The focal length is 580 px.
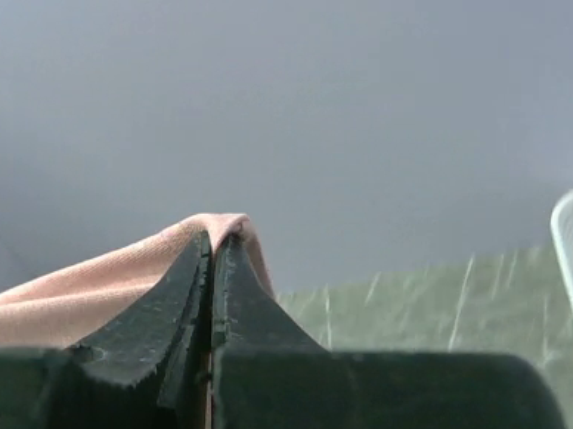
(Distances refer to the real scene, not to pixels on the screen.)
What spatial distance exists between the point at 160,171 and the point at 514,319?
1.844 ft

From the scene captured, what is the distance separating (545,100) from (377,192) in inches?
10.17

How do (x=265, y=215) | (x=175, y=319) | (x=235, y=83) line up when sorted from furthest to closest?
(x=265, y=215)
(x=235, y=83)
(x=175, y=319)

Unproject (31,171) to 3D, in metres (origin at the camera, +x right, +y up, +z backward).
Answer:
(-0.445, 0.074, -0.977)

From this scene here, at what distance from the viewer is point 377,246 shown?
950 millimetres

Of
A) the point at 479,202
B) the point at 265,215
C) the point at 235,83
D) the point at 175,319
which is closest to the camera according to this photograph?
the point at 175,319

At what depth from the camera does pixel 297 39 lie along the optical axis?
745mm

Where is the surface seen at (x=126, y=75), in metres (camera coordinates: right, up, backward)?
(-0.234, 0.203, -0.822)

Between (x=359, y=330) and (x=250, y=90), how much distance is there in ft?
1.311

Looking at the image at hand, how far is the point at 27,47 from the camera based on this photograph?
0.818 m

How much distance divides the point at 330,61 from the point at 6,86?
51.0cm

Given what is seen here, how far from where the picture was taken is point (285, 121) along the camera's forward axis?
0.829m

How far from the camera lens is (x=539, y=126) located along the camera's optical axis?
77.3cm

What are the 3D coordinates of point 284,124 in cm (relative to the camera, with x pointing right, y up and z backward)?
(-0.4, 13.0, -83.3)

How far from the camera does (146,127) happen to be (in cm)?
87.7

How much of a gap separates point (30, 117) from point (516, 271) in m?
0.782

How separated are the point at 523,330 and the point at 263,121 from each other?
447 millimetres

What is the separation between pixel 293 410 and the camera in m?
0.032

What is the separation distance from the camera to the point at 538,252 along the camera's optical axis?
0.879 metres

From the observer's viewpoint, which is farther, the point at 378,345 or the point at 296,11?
the point at 378,345

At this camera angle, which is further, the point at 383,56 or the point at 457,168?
the point at 457,168

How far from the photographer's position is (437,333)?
84.6 cm

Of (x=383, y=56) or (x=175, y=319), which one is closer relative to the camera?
(x=175, y=319)
